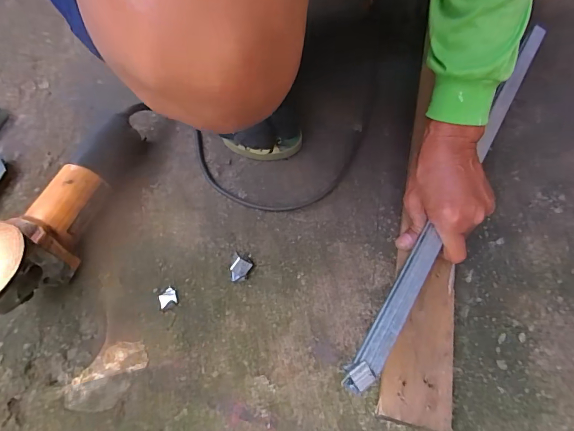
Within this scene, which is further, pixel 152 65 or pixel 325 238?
pixel 325 238

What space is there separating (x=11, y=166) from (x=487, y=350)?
25.26 inches

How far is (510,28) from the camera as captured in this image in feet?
1.007

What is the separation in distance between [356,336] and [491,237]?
0.194 meters

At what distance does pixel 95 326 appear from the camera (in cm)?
40.7

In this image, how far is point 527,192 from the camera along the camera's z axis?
432 millimetres

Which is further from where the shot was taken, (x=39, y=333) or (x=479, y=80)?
(x=39, y=333)

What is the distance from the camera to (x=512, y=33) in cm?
30.8

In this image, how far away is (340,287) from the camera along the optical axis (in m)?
0.395

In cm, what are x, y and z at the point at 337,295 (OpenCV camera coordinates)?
(5.5, 8.7, 39.0)

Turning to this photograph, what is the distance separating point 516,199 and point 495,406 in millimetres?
241

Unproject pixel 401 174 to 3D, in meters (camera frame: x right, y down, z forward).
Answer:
(0.151, -0.054, 0.466)

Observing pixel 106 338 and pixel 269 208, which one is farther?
pixel 269 208

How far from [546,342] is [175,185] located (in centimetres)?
46.0

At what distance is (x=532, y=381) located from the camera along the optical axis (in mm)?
322

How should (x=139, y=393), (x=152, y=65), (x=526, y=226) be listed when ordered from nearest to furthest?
1. (x=152, y=65)
2. (x=139, y=393)
3. (x=526, y=226)

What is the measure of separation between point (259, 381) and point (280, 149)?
0.924ft

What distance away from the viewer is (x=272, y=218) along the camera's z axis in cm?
45.2

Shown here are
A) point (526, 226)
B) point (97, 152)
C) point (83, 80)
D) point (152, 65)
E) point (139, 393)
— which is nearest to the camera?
point (152, 65)

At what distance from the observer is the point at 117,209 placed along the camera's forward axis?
0.480 meters

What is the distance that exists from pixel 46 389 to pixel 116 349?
7.0cm

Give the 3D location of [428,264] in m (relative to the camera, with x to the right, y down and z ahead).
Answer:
(0.136, 0.046, 0.338)

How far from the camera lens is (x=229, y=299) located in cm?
40.3
